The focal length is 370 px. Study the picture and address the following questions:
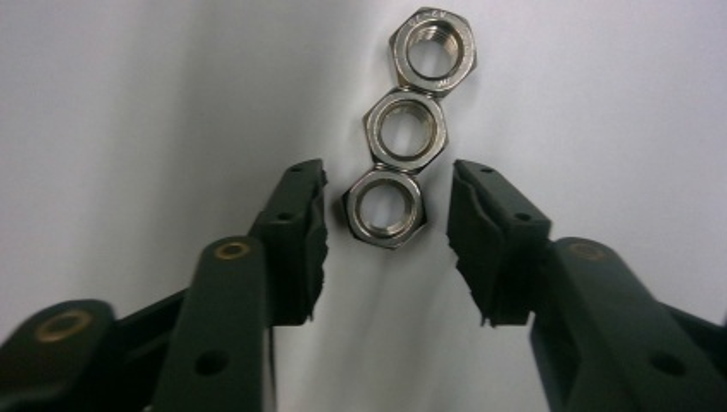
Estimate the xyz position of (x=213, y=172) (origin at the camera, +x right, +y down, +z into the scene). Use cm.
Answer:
(-4.3, -0.9, 10.6)

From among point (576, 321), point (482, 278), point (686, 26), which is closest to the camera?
point (576, 321)

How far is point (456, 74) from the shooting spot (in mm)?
96

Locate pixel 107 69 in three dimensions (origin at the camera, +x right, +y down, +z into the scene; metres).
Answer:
(-0.072, -0.038, 0.104)

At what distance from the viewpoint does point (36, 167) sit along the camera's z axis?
106mm

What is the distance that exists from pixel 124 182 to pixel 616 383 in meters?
0.121

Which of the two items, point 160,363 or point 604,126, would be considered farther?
point 604,126

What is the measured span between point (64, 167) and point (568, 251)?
5.18 inches

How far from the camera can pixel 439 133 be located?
0.098 metres

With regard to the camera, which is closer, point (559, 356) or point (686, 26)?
point (559, 356)

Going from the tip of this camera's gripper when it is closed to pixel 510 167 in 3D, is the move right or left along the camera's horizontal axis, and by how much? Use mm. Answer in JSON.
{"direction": "right", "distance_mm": 32}

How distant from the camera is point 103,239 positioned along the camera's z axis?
0.108m

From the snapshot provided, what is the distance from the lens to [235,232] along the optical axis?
10.8 centimetres

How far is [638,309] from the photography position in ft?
0.182

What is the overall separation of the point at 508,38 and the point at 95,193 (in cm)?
12.6

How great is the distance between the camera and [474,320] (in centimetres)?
10.9

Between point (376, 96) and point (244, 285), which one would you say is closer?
point (244, 285)

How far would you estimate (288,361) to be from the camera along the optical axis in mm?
110

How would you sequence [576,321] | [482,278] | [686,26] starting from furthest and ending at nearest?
[686,26], [482,278], [576,321]

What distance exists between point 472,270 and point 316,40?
74mm

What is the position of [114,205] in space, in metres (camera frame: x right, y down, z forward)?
(-0.072, 0.000, 0.107)

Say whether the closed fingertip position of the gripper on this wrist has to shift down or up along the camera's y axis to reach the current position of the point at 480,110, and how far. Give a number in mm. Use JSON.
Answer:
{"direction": "up", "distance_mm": 33}

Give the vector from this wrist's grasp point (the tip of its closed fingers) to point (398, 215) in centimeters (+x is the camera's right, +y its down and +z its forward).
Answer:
(0.0, -0.4, -0.5)

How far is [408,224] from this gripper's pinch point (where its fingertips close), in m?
0.010

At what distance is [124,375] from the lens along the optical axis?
0.187ft

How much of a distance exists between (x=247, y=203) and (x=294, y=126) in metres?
0.026

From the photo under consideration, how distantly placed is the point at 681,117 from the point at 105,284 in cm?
17.4
